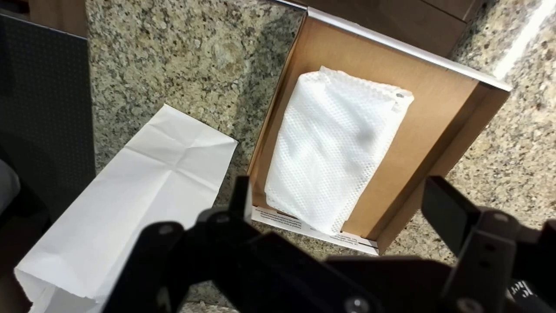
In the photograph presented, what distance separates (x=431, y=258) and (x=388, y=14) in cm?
54.2

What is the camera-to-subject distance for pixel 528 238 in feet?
0.369

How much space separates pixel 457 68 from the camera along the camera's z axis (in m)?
0.455

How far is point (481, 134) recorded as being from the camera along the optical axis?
0.549 metres

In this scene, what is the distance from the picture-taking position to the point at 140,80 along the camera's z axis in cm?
54.4

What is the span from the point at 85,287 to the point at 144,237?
0.266 m

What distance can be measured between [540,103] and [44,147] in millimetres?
2016

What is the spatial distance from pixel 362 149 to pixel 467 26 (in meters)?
0.234

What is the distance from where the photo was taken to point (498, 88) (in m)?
0.474

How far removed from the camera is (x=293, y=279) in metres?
0.079

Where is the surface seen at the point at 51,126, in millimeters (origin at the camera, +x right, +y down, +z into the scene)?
(-1146, -153, 1599)

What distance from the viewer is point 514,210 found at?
0.636m

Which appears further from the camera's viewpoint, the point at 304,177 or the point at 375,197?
the point at 375,197

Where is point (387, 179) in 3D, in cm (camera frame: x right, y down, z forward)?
(20.5, 4.3, 61.1)

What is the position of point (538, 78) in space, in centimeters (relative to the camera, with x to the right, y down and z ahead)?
(39.6, -12.1, 48.9)

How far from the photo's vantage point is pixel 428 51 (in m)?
0.496

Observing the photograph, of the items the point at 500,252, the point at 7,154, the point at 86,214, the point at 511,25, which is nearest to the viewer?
the point at 500,252

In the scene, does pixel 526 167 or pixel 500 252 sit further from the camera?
pixel 526 167

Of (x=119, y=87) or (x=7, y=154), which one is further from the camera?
(x=7, y=154)

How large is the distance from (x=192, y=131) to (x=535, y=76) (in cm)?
55.1

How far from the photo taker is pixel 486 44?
0.469 meters

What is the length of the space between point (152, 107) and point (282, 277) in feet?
1.816

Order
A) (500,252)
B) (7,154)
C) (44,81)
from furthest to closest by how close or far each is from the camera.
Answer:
(7,154)
(44,81)
(500,252)
